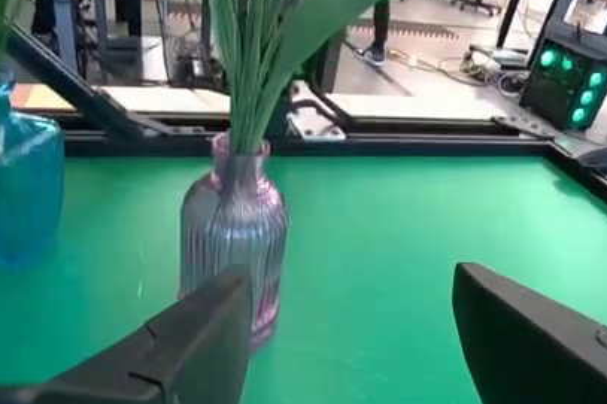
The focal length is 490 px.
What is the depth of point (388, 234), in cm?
42.3
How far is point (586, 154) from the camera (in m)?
0.57
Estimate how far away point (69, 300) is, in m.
0.31
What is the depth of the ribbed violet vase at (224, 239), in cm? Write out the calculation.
Physical size ~ 5.3 cm
Endpoints: (181, 235), (283, 246)
Size in pixels = sqrt((283 - 181)**2 + (246 - 235)**2) = 103 px
Distance from the camera = focal length * physical size / size in pixels = 490 * 5.3 / 103 = 25.2 cm
